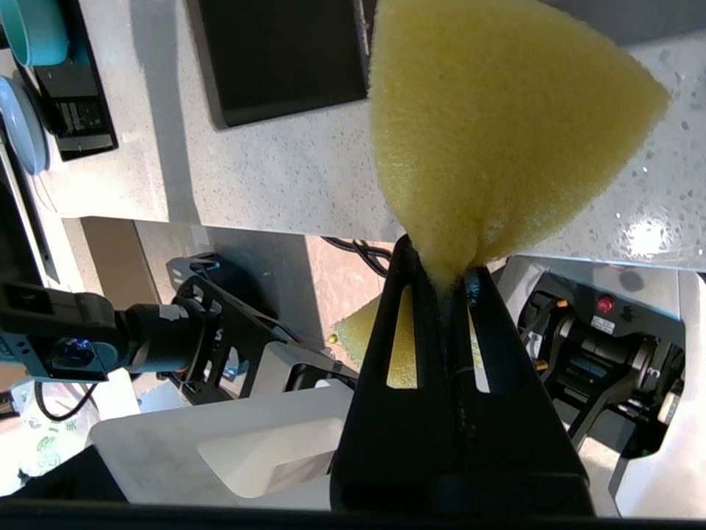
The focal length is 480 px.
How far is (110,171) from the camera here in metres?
0.750

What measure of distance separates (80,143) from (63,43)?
17.6 cm

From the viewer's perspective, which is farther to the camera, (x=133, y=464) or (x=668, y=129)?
(x=133, y=464)

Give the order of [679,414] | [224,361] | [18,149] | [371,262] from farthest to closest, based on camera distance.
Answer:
[371,262], [18,149], [679,414], [224,361]

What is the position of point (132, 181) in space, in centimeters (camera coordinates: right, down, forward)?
(-30.8, -11.7, 69.2)

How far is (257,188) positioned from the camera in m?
0.454

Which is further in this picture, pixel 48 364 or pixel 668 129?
pixel 48 364

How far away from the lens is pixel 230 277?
7.521 ft

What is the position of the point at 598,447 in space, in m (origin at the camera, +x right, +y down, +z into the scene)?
(0.556, 0.415, 1.027)

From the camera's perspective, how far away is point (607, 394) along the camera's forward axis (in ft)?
2.821

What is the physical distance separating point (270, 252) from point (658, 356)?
1.655m

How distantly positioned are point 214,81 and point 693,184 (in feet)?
1.417

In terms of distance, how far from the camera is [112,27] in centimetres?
59.3

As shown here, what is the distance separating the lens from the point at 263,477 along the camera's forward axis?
1.260 ft

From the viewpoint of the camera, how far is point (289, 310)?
7.312 ft

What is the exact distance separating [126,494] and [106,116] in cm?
59.2

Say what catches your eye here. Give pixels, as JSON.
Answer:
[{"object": "sponge", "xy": [498, 125]}]

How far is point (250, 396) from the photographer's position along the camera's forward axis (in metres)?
0.564
